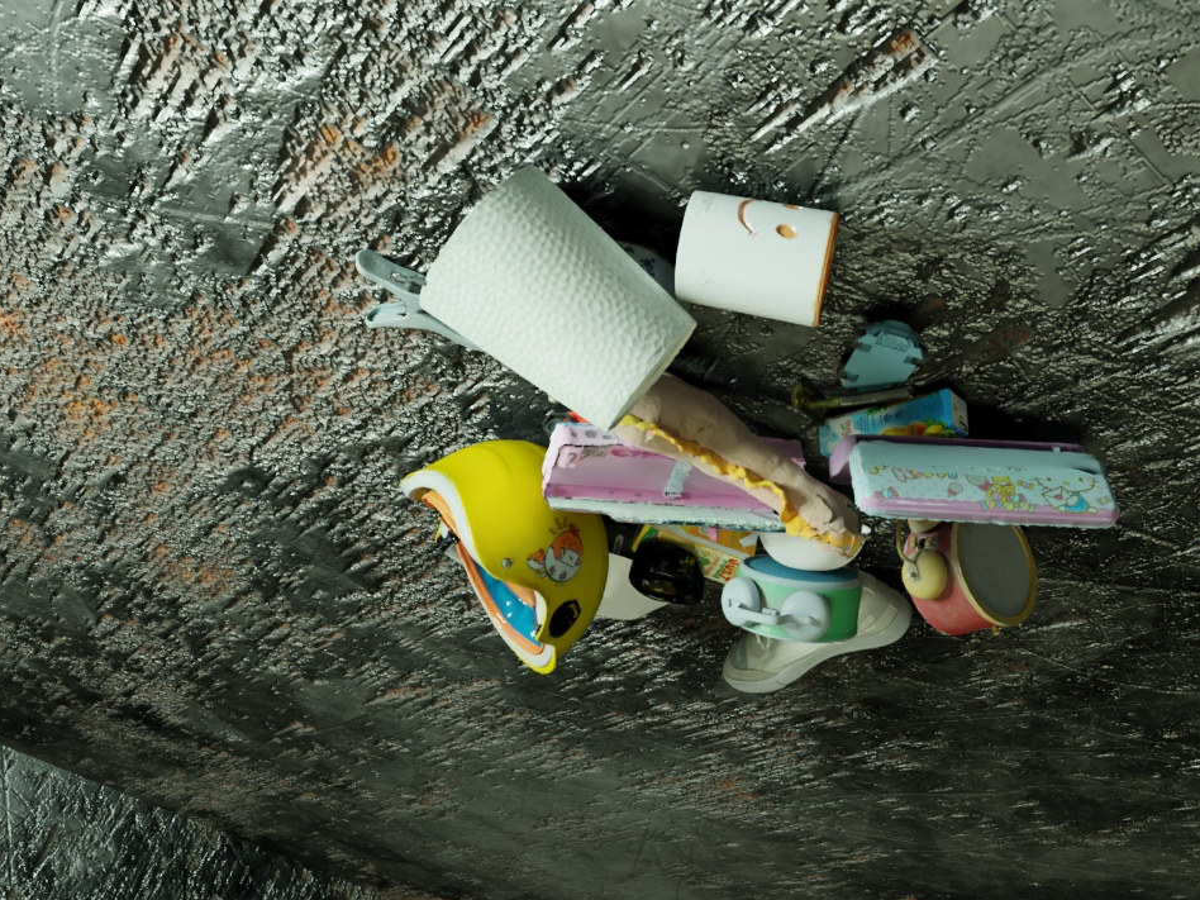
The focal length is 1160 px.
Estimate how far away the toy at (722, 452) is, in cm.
94.8
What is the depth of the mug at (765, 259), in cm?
83.6
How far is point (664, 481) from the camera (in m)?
0.984
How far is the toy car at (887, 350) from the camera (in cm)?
93.0
